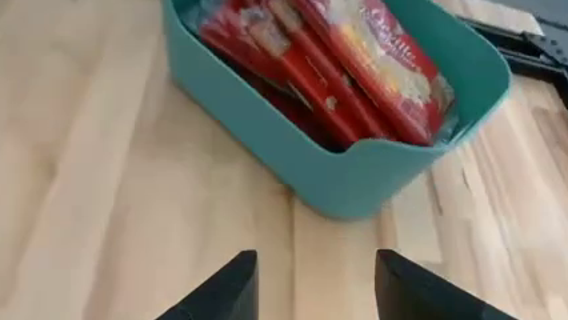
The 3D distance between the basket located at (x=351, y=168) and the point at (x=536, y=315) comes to 21.8 cm.
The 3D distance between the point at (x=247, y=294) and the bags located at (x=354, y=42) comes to 26.7 cm.
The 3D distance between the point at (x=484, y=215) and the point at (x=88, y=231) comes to 35.0 cm.
